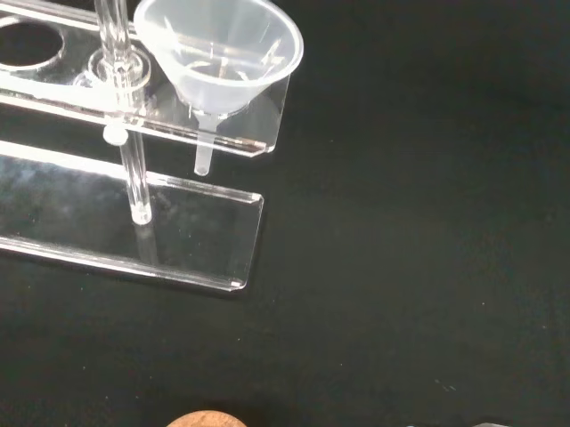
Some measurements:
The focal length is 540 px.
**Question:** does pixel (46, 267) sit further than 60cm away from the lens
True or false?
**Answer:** False

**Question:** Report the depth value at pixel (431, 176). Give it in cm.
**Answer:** About 54.3cm

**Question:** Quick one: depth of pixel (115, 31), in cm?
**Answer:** About 30.1cm

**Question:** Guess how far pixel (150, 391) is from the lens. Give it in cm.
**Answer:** About 39.6cm

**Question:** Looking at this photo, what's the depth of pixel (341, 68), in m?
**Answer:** About 0.608m

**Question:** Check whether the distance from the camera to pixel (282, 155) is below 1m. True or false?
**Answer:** True

